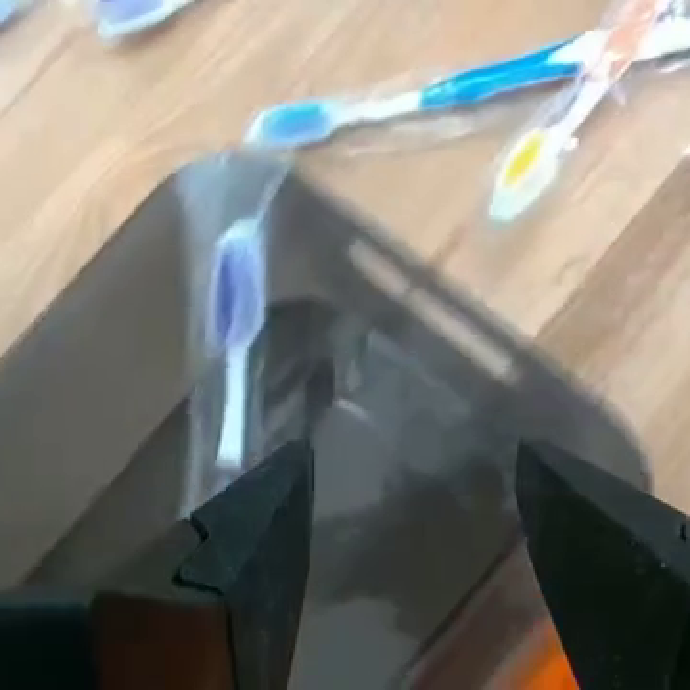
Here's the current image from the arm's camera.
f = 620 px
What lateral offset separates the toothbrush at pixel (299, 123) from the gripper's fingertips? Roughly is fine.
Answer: Left 3 centimeters.
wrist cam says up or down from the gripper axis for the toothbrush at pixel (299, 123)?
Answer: Up.
